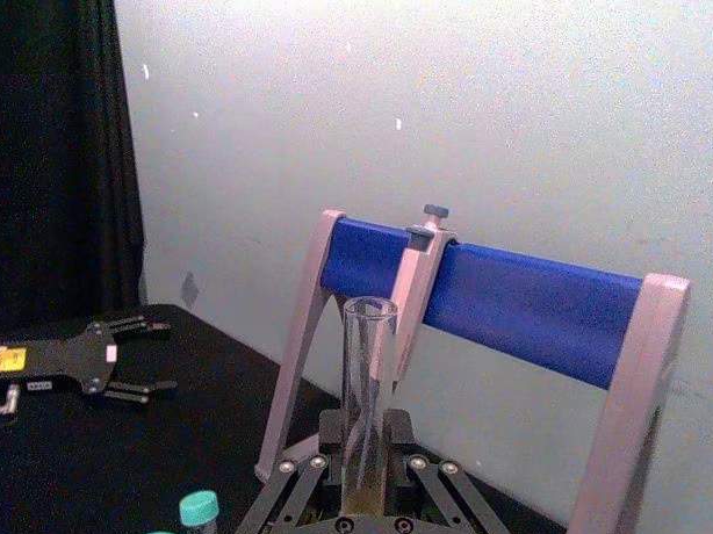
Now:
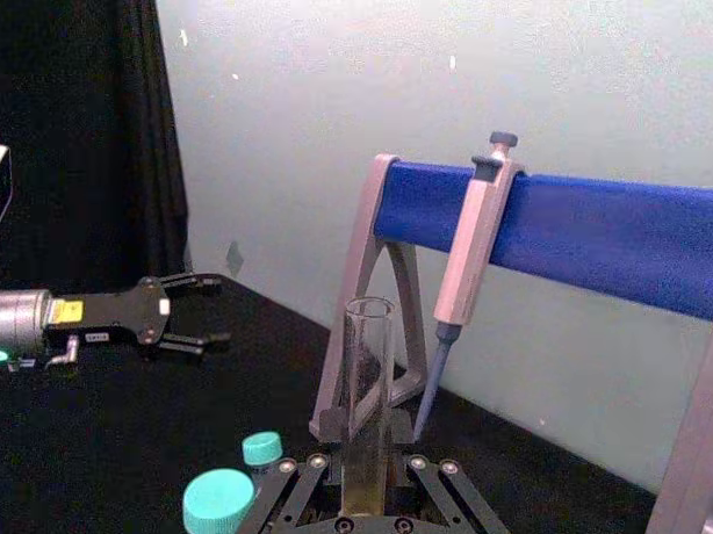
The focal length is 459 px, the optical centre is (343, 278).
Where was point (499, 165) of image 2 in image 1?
[431, 236]
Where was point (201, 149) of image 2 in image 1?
[159, 180]
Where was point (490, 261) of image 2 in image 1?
[423, 321]
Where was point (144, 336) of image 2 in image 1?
[89, 385]
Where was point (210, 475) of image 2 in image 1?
out of view
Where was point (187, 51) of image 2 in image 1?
[148, 85]
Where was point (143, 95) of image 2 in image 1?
[101, 124]
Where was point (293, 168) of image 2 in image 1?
[249, 207]
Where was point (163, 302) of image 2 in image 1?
[110, 348]
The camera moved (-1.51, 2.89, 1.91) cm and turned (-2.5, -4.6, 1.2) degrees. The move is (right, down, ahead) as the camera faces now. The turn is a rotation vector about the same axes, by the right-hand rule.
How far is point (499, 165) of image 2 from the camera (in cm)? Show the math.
Match in image 1: (431, 236)
Lens distortion: small
Without the rotation = (431, 236) rotated by (2.5, 4.6, -1.2) degrees = (469, 212)
Disparity in y = 212 - 165 = 47 px
Pixels from centre = 212 - 278 = -66 px
Depth = (focal length × move down - pixels from centre × move ahead) / disparity = (459 × 2.89 - (-66) × 1.91) / 47 = (1326.51 - (-126.06)) / 47 = 1452.57 / 47 = 30.9 cm
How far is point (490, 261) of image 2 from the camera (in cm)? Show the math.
Match in image 1: (423, 321)
Lens distortion: small
Without the rotation = (423, 321) rotated by (2.5, 4.6, -1.2) degrees = (462, 299)
Disparity in y = 299 - 261 = 38 px
Pixels from centre = 299 - 278 = 21 px
Depth = (focal length × move down - pixels from centre × move ahead) / disparity = (459 × 2.89 - 21 × 1.91) / 38 = (1326.51 - 40.11) / 38 = 1286.4 / 38 = 33.9 cm
